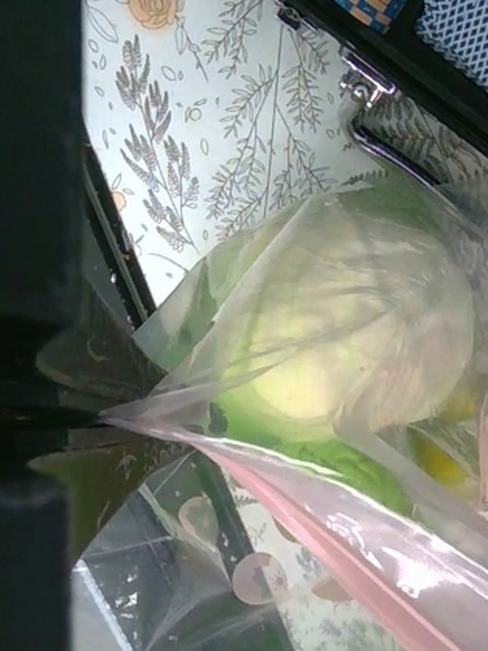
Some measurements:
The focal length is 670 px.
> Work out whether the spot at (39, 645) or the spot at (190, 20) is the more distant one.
spot at (190, 20)
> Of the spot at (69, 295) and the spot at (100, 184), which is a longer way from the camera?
spot at (100, 184)
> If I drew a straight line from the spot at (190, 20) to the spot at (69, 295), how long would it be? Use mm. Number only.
360
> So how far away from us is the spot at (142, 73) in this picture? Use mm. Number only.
377
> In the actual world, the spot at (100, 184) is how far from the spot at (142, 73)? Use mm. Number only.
64
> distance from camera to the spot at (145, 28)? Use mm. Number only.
370
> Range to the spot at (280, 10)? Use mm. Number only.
337
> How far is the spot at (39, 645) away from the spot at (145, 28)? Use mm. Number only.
379
